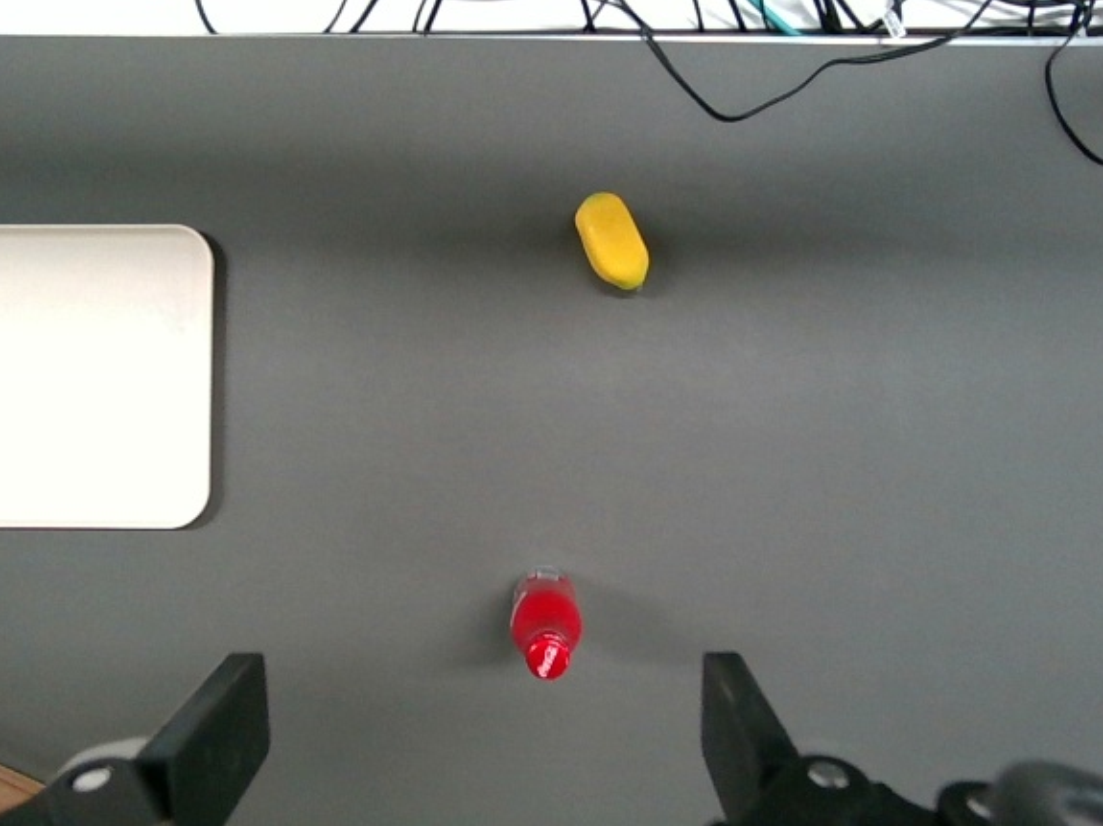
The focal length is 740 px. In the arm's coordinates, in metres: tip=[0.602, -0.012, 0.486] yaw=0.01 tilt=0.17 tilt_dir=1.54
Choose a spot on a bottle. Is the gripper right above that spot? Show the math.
Bottle: pixel (545, 621)
Spot straight below the gripper: (513, 498)
Offset right in the picture ≈ 0.022 m
Offset up in the picture ≈ -0.071 m
Picture right, in the arm's axes = (cos(yaw), sin(yaw)) = (cos(0.01), sin(0.01)) = (1.000, 0.010)
Picture up, in the arm's axes = (-sin(yaw), cos(yaw)) = (-0.010, 1.000)
Move = offset right · picture right + offset up · picture up = 0.022 · (1.000, 0.010) + (-0.071) · (-0.010, 1.000) = (0.023, -0.071) m
Target = tip + move = (0.602, -0.012) + (0.023, -0.071) = (0.625, -0.083) m
Distance to move = √(0.023² + (-0.071)²) = 0.075 m
Lined up (within 0.02 m)? 0.075 ≥ 0.02, so no
